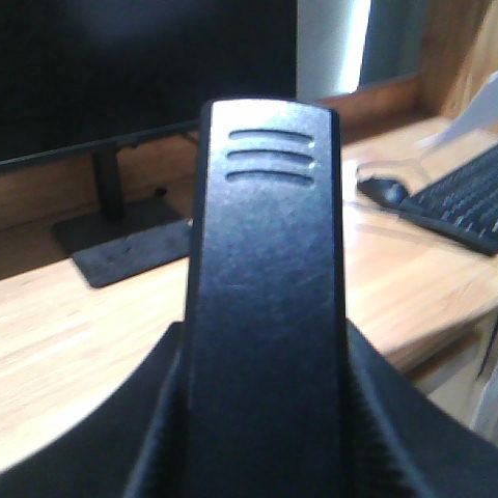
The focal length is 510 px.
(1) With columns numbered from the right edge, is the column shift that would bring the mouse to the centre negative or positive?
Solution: positive
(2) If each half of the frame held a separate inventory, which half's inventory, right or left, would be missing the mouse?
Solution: left
